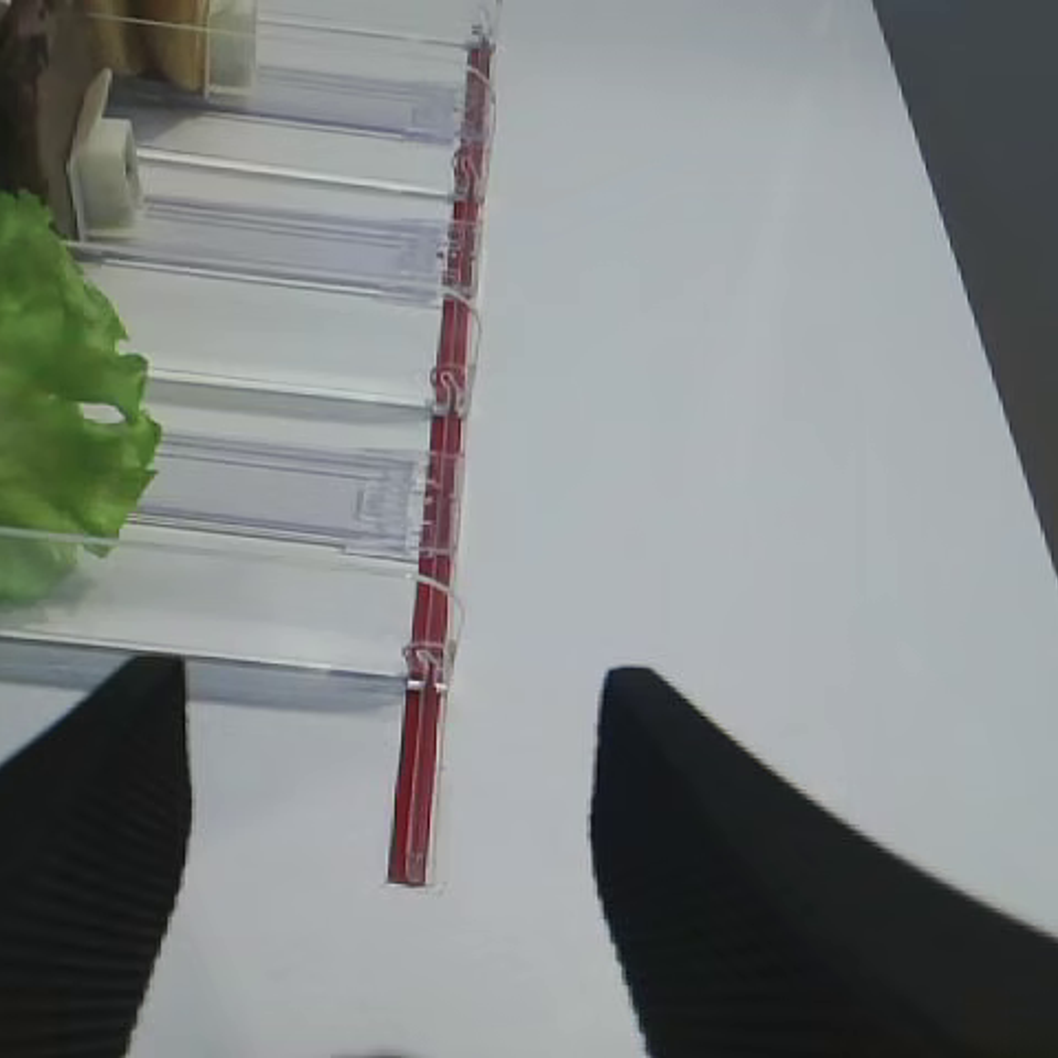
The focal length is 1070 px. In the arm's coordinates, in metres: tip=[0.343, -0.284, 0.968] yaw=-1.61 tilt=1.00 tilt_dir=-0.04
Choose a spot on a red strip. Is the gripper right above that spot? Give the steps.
Red strip: at (435, 638)
Where the gripper would land: (396, 1013)
Gap right in the image ≈ 0.012 m
Gap up in the image ≈ 0.103 m
Image right, in the arm's axes = (cos(yaw), sin(yaw)) = (cos(-1.61), sin(-1.61)) = (-0.039, -0.999)
Image up, in the arm's axes = (-sin(yaw), cos(yaw)) = (0.999, -0.039)
Move = gap right × image right + gap up × image up = 0.012 × (-0.039, -0.999) + 0.103 × (0.999, -0.039) = (0.102, -0.016) m
Goal = tip + move = (0.343, -0.284) + (0.102, -0.016) = (0.445, -0.300) m
Distance to move = √(0.102² + (-0.016)²) = 0.103 m
Lined up (within 0.02 m)? 0.103 ≥ 0.02, so no
